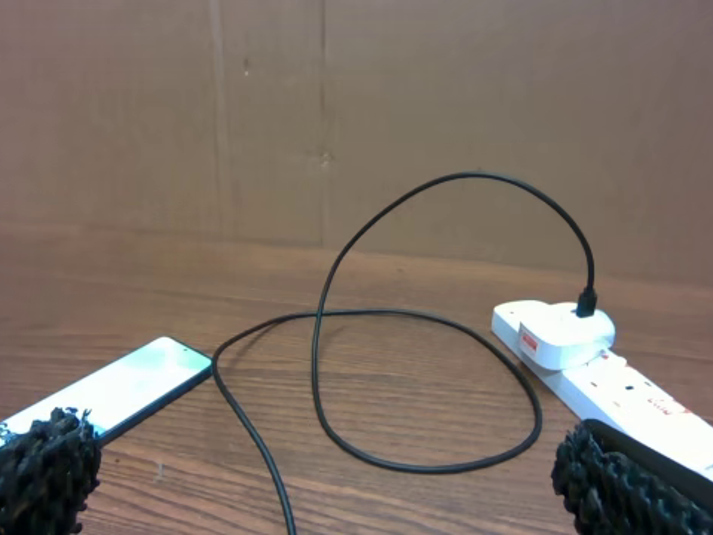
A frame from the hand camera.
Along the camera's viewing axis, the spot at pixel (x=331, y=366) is 42.1 cm out.
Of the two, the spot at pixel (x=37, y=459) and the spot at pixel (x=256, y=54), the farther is the spot at pixel (x=256, y=54).
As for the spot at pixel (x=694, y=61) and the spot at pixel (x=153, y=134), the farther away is the spot at pixel (x=153, y=134).
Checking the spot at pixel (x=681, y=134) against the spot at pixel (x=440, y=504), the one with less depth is the spot at pixel (x=440, y=504).
